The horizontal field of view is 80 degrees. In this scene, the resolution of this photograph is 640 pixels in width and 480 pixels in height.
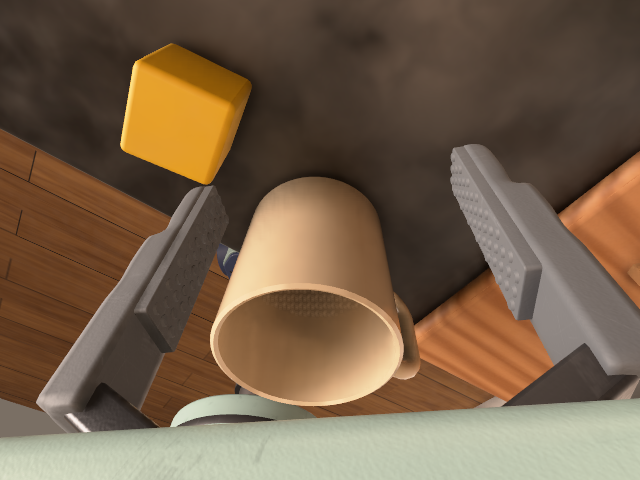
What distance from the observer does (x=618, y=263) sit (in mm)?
270

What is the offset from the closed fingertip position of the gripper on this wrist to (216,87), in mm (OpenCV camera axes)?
(-56, -58, 57)

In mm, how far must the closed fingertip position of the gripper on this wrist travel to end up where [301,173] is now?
129

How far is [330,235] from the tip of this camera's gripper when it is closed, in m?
0.069

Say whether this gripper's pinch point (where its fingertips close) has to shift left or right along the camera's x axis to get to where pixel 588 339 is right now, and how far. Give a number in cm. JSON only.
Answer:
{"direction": "right", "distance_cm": 3.9}

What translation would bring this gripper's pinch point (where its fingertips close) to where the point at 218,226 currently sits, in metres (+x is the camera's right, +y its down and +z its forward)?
(-0.040, 0.014, -0.001)

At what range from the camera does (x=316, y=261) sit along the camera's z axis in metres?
0.181

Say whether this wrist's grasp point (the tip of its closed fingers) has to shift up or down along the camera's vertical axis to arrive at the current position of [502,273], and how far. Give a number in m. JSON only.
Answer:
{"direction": "down", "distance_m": 0.027}

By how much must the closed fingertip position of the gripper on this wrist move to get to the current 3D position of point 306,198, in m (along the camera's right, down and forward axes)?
(-0.012, -0.006, 0.097)

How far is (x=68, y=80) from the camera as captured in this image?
228 mm

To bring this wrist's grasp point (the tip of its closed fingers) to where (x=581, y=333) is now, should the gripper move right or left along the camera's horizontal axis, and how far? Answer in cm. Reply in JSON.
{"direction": "right", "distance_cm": 3.9}

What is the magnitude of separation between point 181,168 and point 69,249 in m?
1.568

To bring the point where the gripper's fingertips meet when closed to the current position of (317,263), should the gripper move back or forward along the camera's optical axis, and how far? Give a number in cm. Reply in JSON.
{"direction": "forward", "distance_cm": 4.7}

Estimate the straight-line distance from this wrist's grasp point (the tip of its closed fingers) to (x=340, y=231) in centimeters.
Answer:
7.5

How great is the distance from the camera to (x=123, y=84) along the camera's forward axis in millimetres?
228

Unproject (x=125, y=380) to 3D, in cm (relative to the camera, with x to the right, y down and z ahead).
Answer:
(-4.2, 3.0, 8.2)

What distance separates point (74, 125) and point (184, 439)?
0.869 ft

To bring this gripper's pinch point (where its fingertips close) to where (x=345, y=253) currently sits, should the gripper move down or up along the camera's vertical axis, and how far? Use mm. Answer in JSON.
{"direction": "down", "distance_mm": 26}

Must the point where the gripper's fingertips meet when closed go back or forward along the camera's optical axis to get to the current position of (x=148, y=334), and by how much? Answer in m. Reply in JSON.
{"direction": "back", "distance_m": 0.042}

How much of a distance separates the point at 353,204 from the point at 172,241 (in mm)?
146
